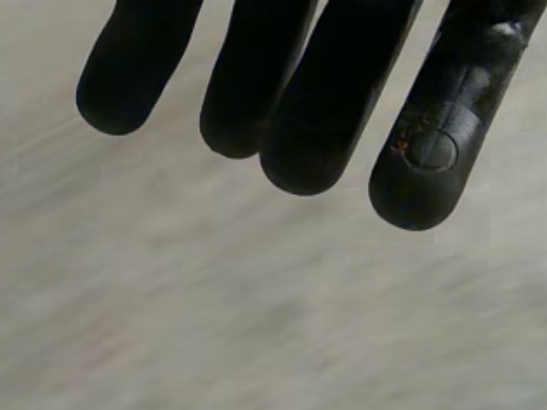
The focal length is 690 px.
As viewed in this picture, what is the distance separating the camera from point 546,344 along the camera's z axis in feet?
1.63

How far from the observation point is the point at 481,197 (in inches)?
20.80

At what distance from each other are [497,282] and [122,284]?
27.2cm

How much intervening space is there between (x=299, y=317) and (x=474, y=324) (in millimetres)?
124

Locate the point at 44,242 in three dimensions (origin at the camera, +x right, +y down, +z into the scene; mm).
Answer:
(-172, 28, 500)

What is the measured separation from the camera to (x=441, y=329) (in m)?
0.50

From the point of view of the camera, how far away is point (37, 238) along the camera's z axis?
1.643ft

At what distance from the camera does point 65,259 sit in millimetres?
497

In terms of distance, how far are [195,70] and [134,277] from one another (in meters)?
0.17

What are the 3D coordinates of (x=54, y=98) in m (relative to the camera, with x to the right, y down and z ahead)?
(-0.176, -0.086, 0.536)

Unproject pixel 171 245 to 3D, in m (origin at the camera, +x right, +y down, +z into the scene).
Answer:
(-0.077, 0.030, 0.505)

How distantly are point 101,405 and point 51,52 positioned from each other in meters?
0.28

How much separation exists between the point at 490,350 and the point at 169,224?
0.25m

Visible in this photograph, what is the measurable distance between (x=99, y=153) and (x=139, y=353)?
0.16 m

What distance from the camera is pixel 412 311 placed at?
500 mm

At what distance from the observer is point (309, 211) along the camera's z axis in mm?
519

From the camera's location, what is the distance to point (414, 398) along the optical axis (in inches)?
18.97

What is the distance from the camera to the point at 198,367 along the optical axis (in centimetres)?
48.0
